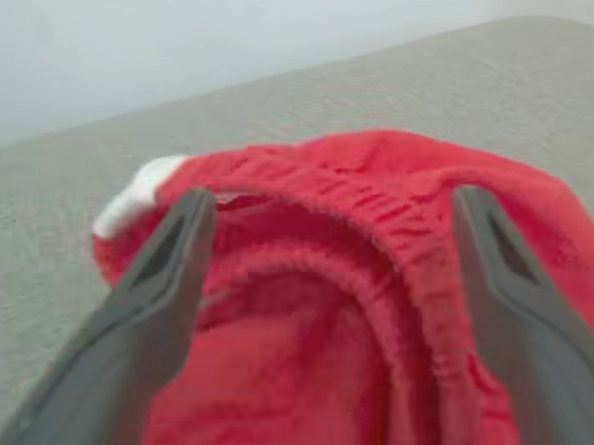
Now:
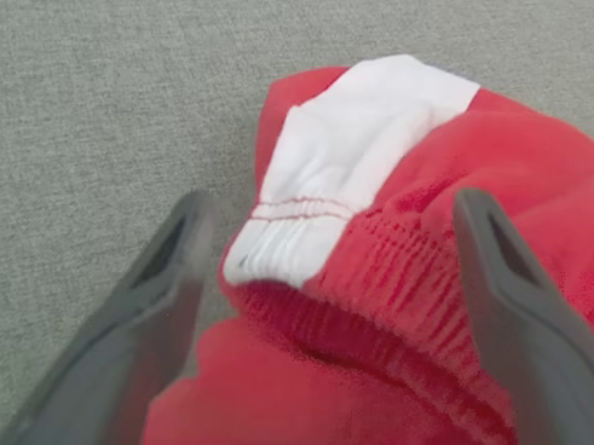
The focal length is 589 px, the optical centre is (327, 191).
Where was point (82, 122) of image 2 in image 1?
[52, 295]
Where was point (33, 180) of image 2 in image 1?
[18, 346]
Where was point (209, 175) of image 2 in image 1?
hidden
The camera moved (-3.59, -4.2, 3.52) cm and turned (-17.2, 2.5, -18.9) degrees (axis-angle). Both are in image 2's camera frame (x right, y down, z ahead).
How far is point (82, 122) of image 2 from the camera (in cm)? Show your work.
Same point in image 1: (52, 295)
Lens distortion: small
Corrected for the turn = (52, 295) rotated by (17.2, -2.5, 18.9) degrees = (26, 17)
Shift in y = 17 - 122 = -105 px
Pixels from centre = 17 - 191 = -174 px
Depth = (focal length * move down - pixels from centre * move ahead) / shift = (589 * (-4.2) - (-174) * 3.52) / (-105) = (-2473.8 - (-612.48)) / (-105) = -1861.32 / (-105) = 17.7 cm
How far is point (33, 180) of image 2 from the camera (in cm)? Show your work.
Same point in image 1: (18, 346)
Lens distortion: small
Corrected for the turn = (18, 346) rotated by (17.2, -2.5, 18.9) degrees = (-18, 57)
Shift in y = 57 - 180 = -123 px
Pixels from centre = 57 - 191 = -134 px
Depth = (focal length * move down - pixels from centre * move ahead) / shift = (589 * (-4.2) - (-134) * 3.52) / (-123) = (-2473.8 - (-471.68)) / (-123) = -2002.12 / (-123) = 16.3 cm
